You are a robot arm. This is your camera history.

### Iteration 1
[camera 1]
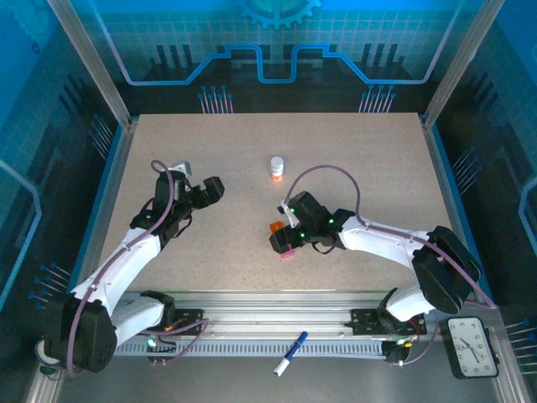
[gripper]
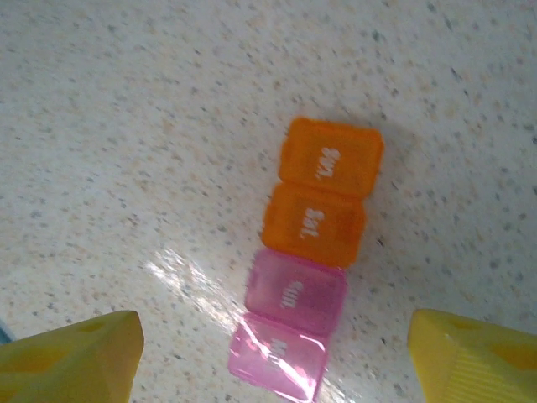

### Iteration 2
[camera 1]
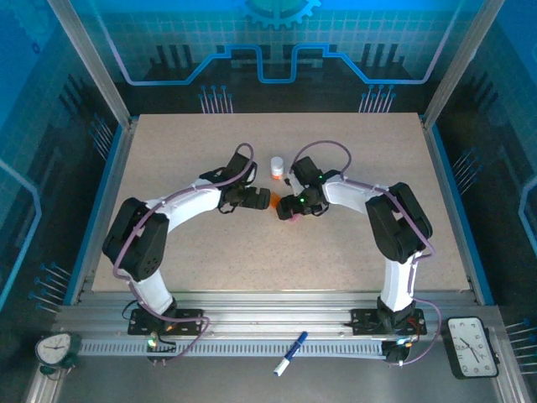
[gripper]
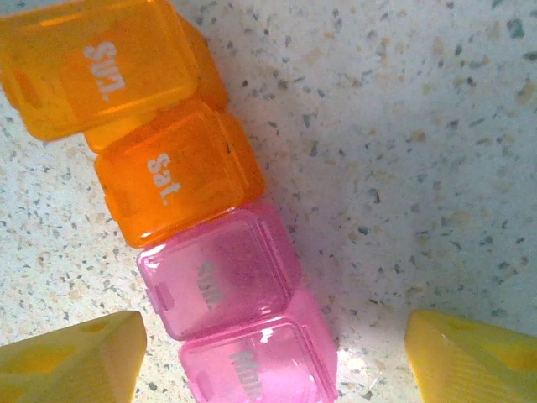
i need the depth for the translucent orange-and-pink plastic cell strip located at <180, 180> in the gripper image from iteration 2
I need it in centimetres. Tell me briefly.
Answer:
8.5 cm or so.
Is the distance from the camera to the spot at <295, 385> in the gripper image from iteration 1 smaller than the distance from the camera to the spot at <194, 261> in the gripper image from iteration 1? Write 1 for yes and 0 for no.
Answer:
1
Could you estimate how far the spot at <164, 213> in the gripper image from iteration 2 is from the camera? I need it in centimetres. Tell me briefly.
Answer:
About 8.8 cm.
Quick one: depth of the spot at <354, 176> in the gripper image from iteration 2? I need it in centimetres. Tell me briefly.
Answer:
Depth: 9.4 cm.
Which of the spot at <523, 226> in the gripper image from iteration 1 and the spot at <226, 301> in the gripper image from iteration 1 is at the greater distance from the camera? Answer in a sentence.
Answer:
My answer is the spot at <226, 301> in the gripper image from iteration 1.
